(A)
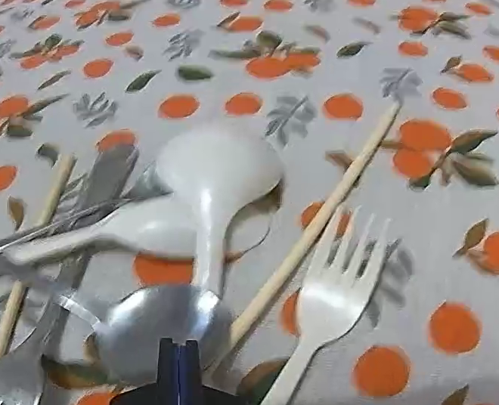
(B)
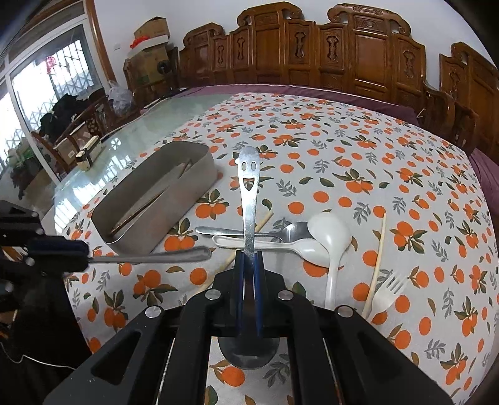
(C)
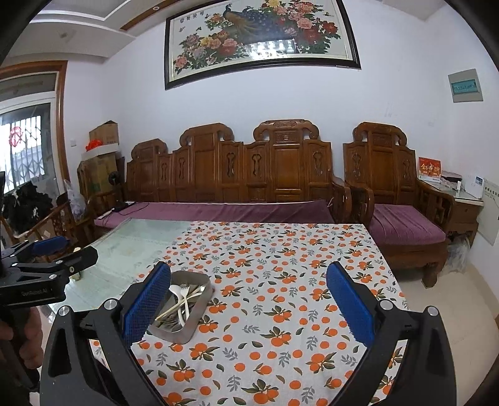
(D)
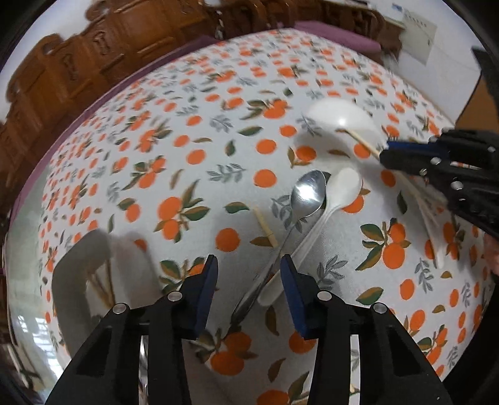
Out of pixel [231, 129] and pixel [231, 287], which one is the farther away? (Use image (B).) Pixel [231, 129]
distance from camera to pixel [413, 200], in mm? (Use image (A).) ~194 mm
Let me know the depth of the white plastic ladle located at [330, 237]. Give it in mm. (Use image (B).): ~186 mm
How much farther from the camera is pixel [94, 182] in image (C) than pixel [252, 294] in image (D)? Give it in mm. 1466 mm
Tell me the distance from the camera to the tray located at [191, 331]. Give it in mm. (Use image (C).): ~360 mm
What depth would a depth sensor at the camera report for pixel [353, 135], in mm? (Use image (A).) ~223 mm
